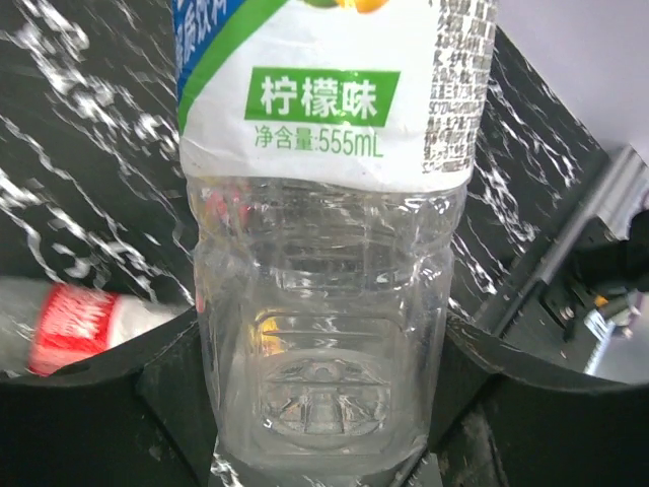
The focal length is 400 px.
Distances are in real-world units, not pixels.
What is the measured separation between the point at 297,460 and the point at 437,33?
9.9 centimetres

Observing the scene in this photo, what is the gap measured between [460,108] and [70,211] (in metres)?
0.362

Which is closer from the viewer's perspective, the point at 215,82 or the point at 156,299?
the point at 215,82

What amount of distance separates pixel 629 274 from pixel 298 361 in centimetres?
53.2

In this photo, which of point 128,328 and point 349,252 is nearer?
point 349,252

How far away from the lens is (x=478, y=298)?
1.571 feet

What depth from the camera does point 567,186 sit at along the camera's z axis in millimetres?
607

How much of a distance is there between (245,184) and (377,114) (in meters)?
0.027

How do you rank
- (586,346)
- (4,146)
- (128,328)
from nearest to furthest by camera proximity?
(128,328) → (4,146) → (586,346)

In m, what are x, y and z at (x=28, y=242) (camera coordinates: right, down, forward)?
(-0.243, -0.003, 0.320)

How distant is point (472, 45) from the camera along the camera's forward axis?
68 millimetres

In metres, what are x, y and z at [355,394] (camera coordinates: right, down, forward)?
(0.007, 0.035, 0.094)

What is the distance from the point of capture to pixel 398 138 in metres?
0.069

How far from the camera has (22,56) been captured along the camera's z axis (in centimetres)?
35.9

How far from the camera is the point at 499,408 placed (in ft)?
0.236

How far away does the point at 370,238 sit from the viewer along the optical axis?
78 mm

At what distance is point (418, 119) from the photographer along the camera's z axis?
68 millimetres
